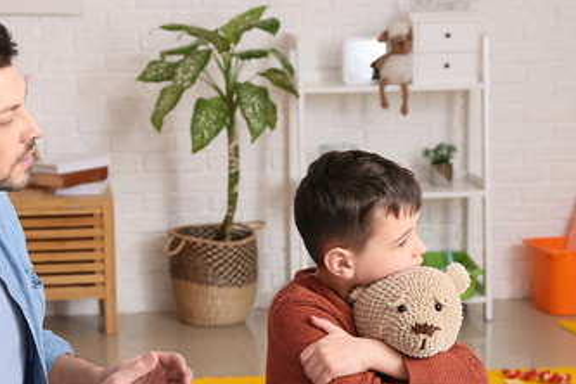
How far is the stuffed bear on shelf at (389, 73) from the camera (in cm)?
483.2
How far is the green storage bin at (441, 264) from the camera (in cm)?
518.0
